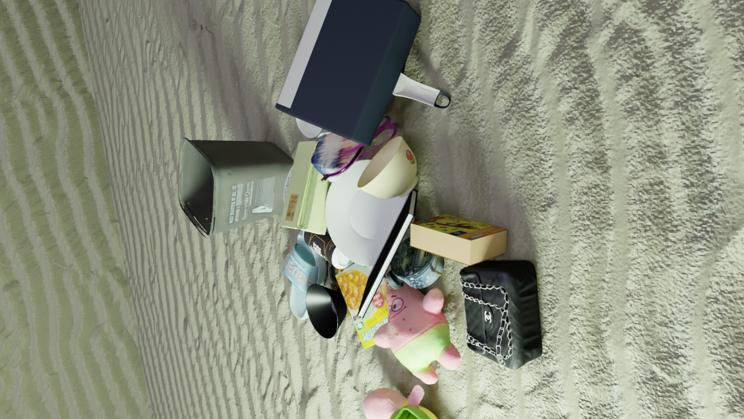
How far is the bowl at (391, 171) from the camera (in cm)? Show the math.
Endpoints: (395, 137), (395, 197)
Physical size ≈ 10.8 cm
Size in pixels = 197 - 137 = 60 px
Focal length ≈ 530 px
Depth = focal length × physical size / size in pixels = 530 × 10.8 / 60 = 95.4 cm
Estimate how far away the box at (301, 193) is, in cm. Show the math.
Endpoints: (315, 140), (297, 229)
Physical size ≈ 18.9 cm
Size in pixels = √((315 - 297)² + (229 - 140)²) = 91 px
Depth = focal length × physical size / size in pixels = 530 × 18.9 / 91 = 110.1 cm
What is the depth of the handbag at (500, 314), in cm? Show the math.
Endpoints: (508, 260), (509, 368)
Physical size ≈ 16.6 cm
Size in pixels = √((509 - 508)² + (368 - 260)²) = 108 px
Depth = focal length × physical size / size in pixels = 530 × 16.6 / 108 = 81.5 cm
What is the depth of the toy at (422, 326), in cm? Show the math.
Endpoints: (433, 288), (433, 384)
Physical size ≈ 17.6 cm
Size in pixels = 384 - 288 = 96 px
Depth = focal length × physical size / size in pixels = 530 × 17.6 / 96 = 97.2 cm
